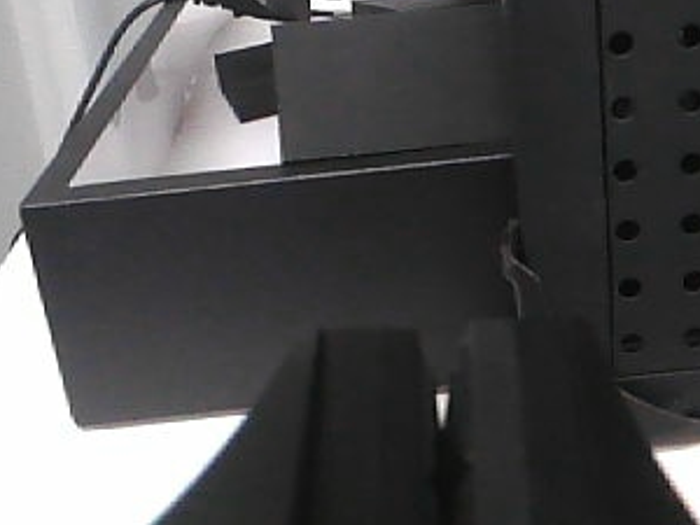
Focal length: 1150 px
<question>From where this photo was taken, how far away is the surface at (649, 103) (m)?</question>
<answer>about 0.260 m</answer>
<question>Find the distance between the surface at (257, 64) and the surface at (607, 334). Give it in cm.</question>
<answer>about 26.2 cm</answer>
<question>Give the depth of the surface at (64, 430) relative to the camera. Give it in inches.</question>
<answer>about 13.8 in</answer>
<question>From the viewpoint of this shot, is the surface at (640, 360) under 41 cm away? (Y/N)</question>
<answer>Y</answer>
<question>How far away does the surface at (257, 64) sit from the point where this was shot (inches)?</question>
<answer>about 19.8 in</answer>
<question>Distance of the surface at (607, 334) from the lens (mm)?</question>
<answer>about 288 mm</answer>
